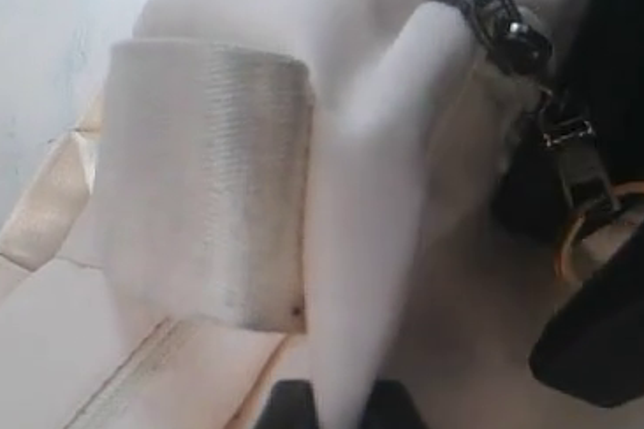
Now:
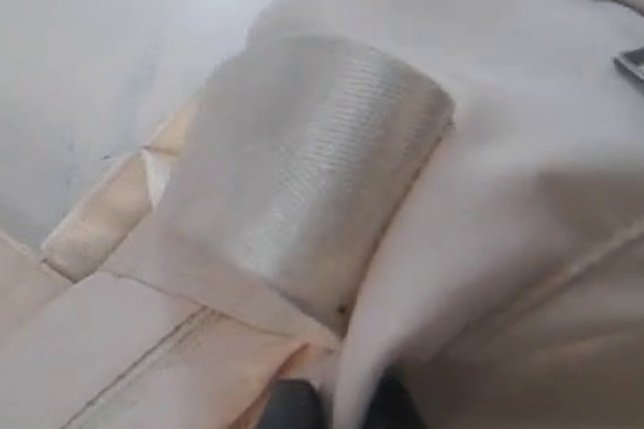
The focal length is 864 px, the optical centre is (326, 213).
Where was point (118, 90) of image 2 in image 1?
[52, 71]
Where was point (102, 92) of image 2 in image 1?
[36, 76]
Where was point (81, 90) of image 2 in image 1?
[15, 77]
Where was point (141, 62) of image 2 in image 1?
[71, 39]
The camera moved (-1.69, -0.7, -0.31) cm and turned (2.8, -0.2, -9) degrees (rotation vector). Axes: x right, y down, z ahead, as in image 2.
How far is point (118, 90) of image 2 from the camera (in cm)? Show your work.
In image 1: (52, 71)
Lens distortion: small
Without the rotation = (52, 71) rotated by (-2.8, 0.2, 9) degrees = (80, 74)
Disparity in x = 80 − 118 = -38 px
Pixels from centre = 80 − 326 = -246 px
Depth = (focal length × move right − pixels from centre × move ahead) ÷ disparity = (864 × (-1.69) − (-246) × (-0.31)) ÷ (-38) = (-1460.16 − 76.26) ÷ (-38) = -1536.42 ÷ (-38) = 40.4 cm
